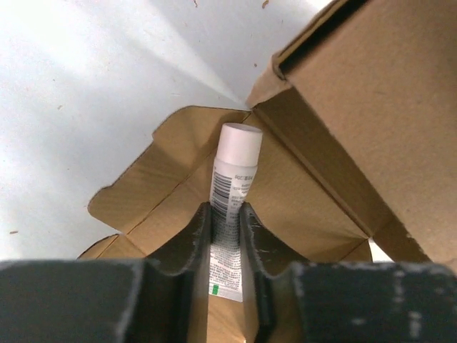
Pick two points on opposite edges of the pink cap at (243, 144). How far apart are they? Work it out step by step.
Physical size ≈ 1.9 cm
Edges: (219, 140), (259, 148)
Size in pixels = √((259 - 219)² + (148 - 140)²) = 41 px
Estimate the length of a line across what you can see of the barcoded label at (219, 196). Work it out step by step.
Physical size ≈ 2.1 cm
Edges: (218, 216), (222, 175)
Size in pixels = √((222 - 218)² + (216 - 175)²) = 41 px
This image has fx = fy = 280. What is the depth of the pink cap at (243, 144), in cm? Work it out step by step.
Depth = focal length × physical size / size in pixels = 280 × 1.9 / 41 = 13.0 cm
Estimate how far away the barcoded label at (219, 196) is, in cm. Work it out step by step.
Depth = focal length × physical size / size in pixels = 280 × 2.1 / 41 = 14.3 cm
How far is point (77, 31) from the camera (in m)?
0.138
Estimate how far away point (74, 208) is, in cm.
15.6
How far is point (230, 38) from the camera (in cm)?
14.0
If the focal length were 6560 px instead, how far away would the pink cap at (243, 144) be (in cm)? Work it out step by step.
Depth = focal length × physical size / size in pixels = 6560 × 1.9 / 41 = 304.0 cm
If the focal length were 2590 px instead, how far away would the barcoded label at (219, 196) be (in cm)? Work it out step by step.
Depth = focal length × physical size / size in pixels = 2590 × 2.1 / 41 = 132.7 cm
